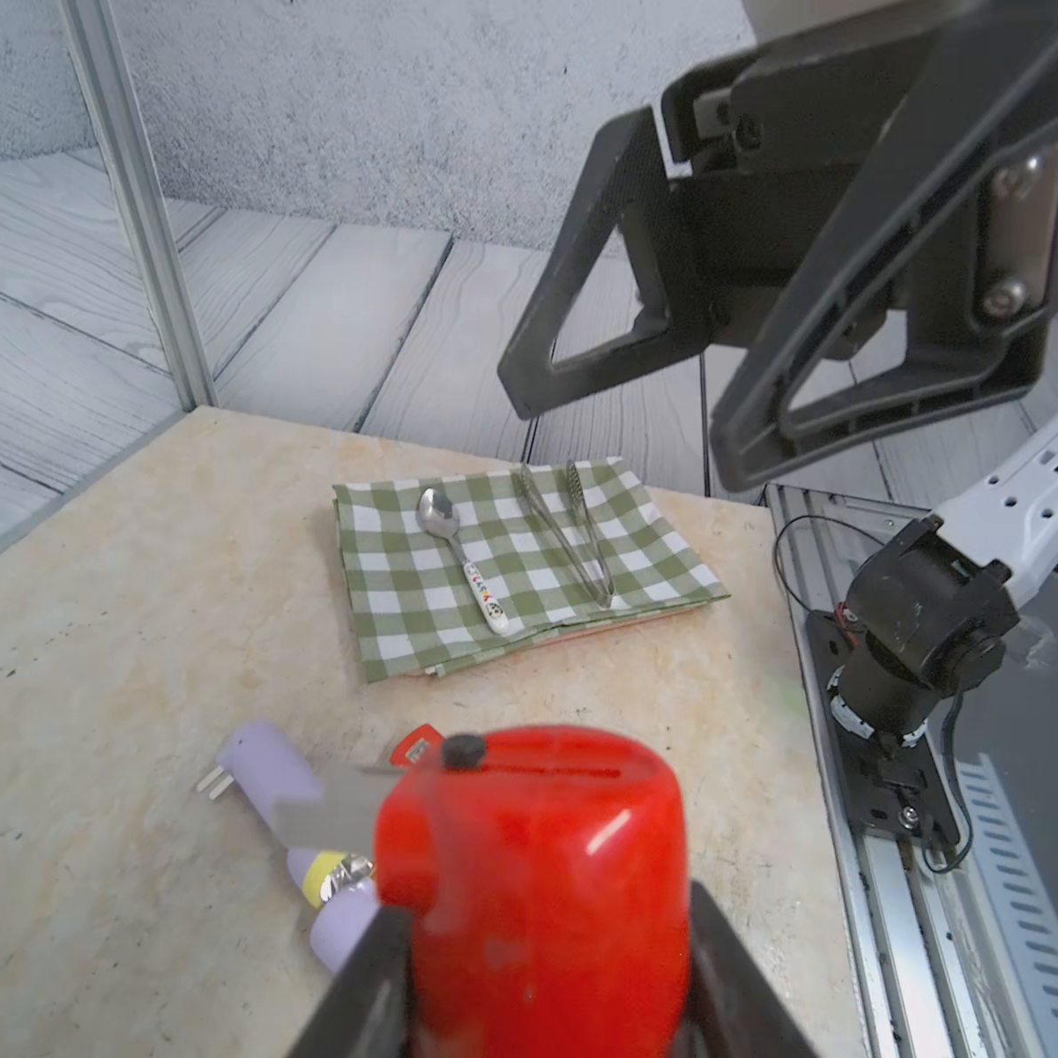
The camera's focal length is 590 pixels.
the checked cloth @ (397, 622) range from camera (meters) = 0.461
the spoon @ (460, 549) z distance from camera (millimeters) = 525
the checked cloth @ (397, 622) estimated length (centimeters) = 31.1
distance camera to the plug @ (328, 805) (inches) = 13.0
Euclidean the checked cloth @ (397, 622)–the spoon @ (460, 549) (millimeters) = 94
